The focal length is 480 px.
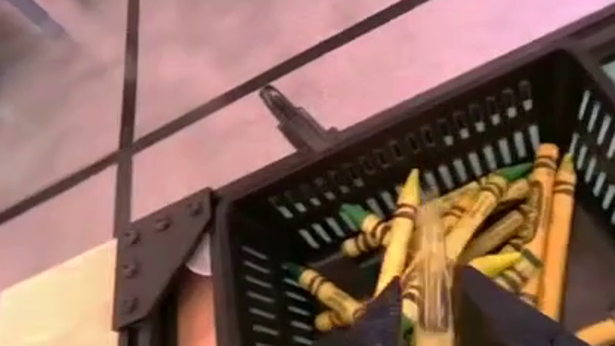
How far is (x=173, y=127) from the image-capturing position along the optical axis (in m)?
1.740

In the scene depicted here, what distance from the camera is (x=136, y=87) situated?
199.2 cm

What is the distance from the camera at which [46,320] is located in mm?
302

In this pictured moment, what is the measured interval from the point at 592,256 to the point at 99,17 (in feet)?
8.884

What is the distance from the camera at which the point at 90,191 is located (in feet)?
5.765

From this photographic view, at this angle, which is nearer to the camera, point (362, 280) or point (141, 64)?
point (362, 280)

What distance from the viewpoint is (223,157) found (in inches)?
60.15

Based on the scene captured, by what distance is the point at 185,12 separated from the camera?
7.068 feet

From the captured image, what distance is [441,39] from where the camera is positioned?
1.391 metres

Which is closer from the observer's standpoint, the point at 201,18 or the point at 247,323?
the point at 247,323

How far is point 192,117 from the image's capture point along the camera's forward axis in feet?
5.631

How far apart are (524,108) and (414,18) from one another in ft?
4.596

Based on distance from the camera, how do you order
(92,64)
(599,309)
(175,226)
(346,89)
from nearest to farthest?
(599,309), (175,226), (346,89), (92,64)

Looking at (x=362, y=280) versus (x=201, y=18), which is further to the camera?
(x=201, y=18)

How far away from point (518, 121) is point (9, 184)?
223.3 cm

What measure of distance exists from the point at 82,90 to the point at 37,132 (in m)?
0.248

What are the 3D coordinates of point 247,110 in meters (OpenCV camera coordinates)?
(-0.186, -0.199, 1.597)

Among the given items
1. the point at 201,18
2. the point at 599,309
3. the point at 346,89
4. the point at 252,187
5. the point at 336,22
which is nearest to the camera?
the point at 599,309

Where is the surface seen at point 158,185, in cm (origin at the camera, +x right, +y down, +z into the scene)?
(-46.5, 4.3, 159.6)

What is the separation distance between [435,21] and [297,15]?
0.539 metres

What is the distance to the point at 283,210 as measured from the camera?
0.214 metres

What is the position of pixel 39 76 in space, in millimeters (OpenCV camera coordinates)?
(-1250, -450, 2464)

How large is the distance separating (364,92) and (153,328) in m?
1.234
